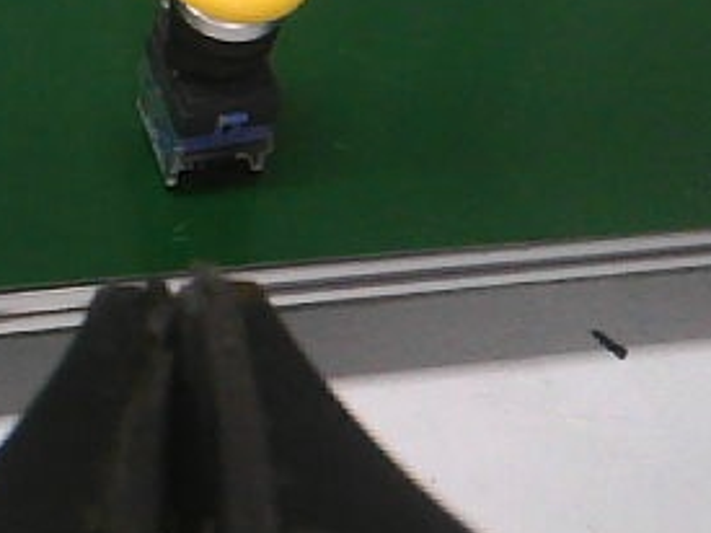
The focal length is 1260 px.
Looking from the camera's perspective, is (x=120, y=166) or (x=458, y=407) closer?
(x=120, y=166)

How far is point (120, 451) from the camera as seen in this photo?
0.286ft

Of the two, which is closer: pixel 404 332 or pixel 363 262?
pixel 363 262

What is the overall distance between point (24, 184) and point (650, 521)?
211 mm

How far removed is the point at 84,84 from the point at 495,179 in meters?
0.12

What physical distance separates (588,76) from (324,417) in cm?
33.4

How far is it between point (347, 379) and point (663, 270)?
3.95 inches

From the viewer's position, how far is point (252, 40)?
0.31 metres

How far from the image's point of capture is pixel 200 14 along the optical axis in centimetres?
30.0

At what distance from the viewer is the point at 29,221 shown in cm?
33.4

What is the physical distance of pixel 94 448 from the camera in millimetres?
87

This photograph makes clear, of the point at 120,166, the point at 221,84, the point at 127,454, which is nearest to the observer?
the point at 127,454

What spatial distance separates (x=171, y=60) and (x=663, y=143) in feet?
0.53

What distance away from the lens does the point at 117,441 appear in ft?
0.29

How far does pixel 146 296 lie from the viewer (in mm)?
114

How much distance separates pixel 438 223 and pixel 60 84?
0.12m

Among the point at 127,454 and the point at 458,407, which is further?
the point at 458,407

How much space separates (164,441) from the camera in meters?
0.10

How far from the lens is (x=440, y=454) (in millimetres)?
407

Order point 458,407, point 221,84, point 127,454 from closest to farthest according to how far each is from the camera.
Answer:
point 127,454 → point 221,84 → point 458,407

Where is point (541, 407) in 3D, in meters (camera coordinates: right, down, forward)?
(0.057, 0.043, 0.424)

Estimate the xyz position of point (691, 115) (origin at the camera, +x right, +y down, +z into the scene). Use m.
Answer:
(0.103, -0.048, 0.411)

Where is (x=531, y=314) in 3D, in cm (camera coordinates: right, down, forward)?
(5.7, 1.5, 44.2)
